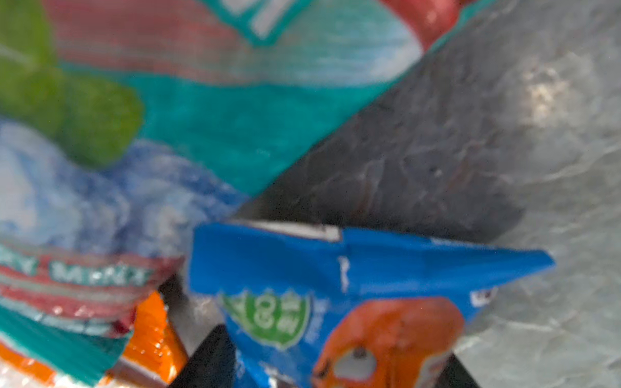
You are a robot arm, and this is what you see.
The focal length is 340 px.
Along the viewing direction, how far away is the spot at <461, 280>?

Approximately 6.2 centimeters

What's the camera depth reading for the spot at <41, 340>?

Approximately 8.5 centimeters

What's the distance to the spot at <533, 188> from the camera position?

Approximately 6.7 centimeters

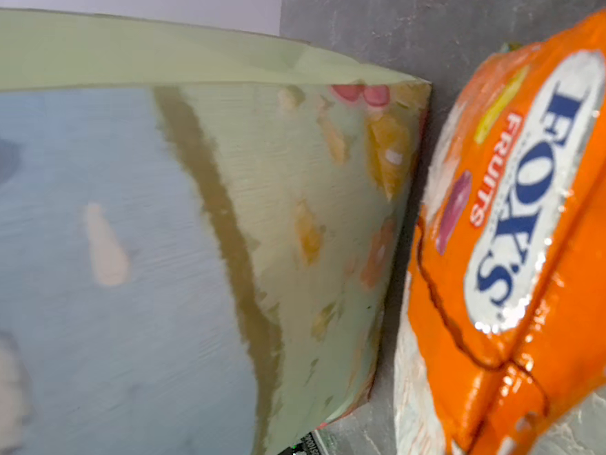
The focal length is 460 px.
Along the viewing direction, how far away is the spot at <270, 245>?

Approximately 17.3 centimeters

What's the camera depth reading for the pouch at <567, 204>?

Approximately 6.2 centimeters

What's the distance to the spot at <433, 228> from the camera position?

Approximately 11.2 centimeters

